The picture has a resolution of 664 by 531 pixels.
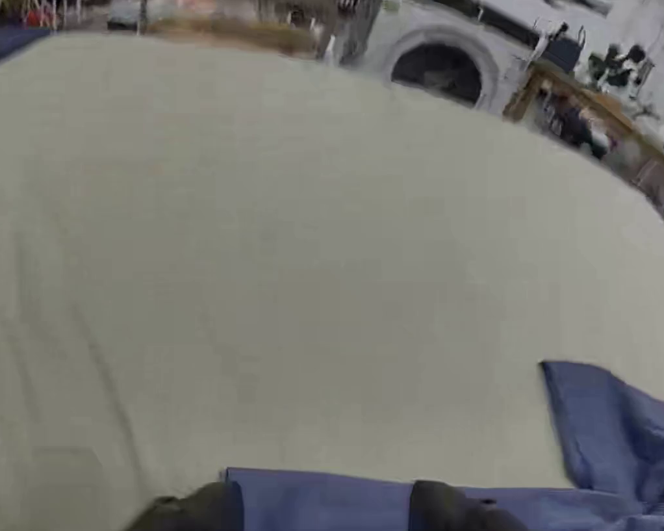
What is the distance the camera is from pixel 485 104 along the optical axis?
1.321 metres

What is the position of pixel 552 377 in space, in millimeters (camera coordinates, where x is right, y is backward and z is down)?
(192, -273, 90)

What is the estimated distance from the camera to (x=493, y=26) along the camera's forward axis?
1074mm

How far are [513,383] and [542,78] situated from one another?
1.499 meters

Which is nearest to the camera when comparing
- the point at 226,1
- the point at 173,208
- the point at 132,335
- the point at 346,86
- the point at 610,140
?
the point at 132,335

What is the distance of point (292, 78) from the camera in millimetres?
592

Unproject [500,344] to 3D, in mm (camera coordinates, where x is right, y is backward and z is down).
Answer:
(141, -284, 62)

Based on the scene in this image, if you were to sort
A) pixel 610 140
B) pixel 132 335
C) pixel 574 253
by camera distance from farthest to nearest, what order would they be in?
pixel 610 140
pixel 574 253
pixel 132 335

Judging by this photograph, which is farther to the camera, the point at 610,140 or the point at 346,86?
the point at 610,140

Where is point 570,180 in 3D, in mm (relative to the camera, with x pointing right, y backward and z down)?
(509, -686, -199)

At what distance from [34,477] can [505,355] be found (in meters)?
0.332

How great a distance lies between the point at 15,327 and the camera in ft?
0.561

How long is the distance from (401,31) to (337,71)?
0.635 metres

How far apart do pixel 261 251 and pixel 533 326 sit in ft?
0.829

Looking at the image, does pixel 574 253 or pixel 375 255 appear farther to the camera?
pixel 574 253

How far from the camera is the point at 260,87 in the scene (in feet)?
1.714

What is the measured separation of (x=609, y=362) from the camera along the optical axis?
316mm

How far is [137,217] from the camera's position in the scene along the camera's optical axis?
264 millimetres

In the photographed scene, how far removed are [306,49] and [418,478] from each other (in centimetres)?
154.7

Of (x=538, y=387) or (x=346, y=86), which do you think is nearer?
(x=538, y=387)

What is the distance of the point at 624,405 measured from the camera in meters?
0.273

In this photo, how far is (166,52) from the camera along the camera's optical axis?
573 millimetres

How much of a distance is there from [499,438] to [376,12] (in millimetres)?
1309
